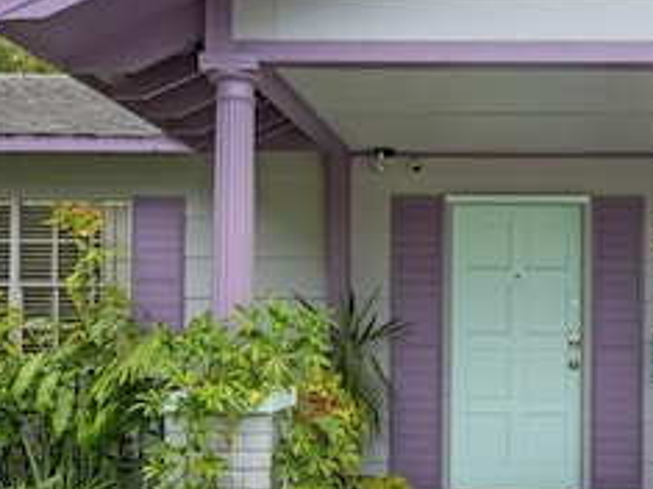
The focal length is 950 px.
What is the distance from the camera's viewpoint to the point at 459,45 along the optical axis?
13.5 feet

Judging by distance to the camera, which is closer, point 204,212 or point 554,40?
point 554,40

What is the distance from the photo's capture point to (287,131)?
6307 millimetres

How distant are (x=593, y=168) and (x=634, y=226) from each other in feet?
1.57

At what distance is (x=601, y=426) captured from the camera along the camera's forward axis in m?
6.01

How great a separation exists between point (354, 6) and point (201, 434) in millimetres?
1893

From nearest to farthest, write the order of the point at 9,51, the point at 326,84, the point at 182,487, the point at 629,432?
the point at 182,487 < the point at 326,84 < the point at 629,432 < the point at 9,51

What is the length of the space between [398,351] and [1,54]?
14.0m

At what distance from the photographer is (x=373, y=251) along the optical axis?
647cm

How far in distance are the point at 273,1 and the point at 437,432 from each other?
3138 mm

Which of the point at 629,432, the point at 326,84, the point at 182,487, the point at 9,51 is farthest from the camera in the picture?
the point at 9,51

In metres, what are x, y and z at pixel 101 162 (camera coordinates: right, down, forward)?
(-1.41, -0.51, 6.72)

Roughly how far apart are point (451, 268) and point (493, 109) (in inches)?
57.6

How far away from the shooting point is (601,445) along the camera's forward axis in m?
6.01

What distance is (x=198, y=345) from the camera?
3.93 metres

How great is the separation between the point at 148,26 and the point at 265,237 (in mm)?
2401

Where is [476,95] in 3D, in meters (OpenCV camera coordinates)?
(0.78, -0.76, 4.91)

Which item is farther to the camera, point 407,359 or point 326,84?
point 407,359

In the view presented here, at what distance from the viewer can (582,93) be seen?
4.74 m

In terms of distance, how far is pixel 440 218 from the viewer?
639 centimetres

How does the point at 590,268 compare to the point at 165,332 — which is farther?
the point at 590,268

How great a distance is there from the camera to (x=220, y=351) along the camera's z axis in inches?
154

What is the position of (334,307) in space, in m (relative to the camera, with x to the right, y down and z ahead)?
(0.07, 0.41, 6.31)
